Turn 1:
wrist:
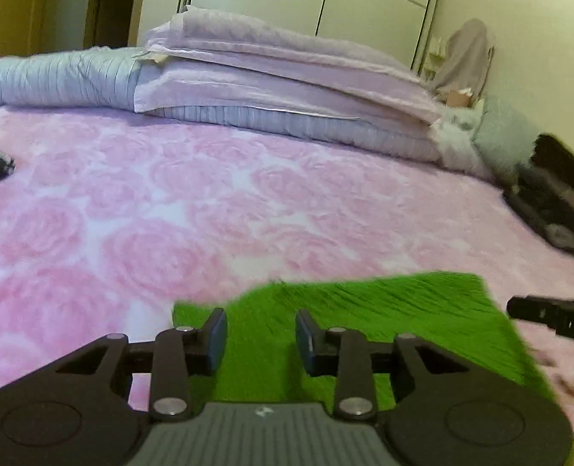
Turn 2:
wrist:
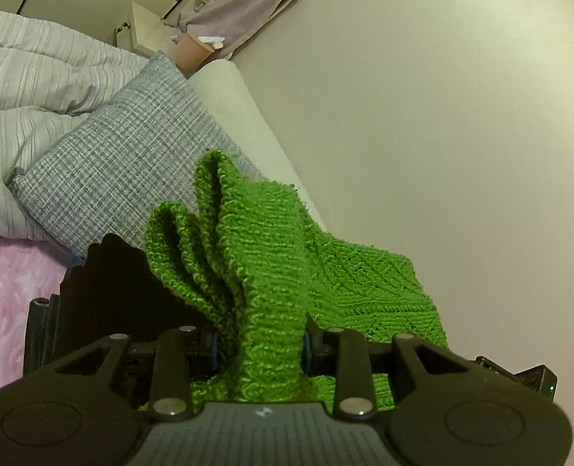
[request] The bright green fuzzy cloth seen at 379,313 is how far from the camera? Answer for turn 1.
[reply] 8.3in
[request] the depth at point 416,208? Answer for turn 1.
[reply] 22.4in
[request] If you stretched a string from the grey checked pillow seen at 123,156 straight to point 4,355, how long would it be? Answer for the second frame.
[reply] 14.1in
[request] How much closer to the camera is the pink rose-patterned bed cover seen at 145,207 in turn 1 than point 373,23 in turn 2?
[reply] 17.6in
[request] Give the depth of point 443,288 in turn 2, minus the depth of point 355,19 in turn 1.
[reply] -45.7in
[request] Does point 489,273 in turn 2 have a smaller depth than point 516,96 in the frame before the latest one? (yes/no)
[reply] yes
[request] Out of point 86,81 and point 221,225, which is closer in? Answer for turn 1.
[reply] point 221,225
